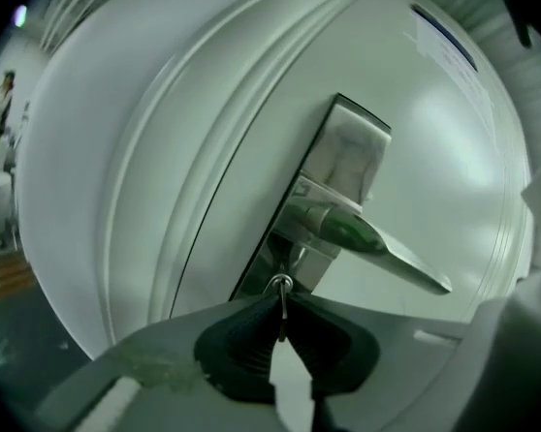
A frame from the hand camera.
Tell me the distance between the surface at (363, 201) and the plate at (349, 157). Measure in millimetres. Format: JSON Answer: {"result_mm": 42}
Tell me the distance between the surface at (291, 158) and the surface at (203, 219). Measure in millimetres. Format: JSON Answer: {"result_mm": 95}
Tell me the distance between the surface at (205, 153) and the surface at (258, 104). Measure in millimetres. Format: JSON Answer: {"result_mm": 66}
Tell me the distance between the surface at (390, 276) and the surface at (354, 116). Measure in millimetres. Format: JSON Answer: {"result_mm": 179}
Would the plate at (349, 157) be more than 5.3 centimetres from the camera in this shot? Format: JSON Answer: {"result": true}
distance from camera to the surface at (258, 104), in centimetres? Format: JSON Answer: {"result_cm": 11.5}
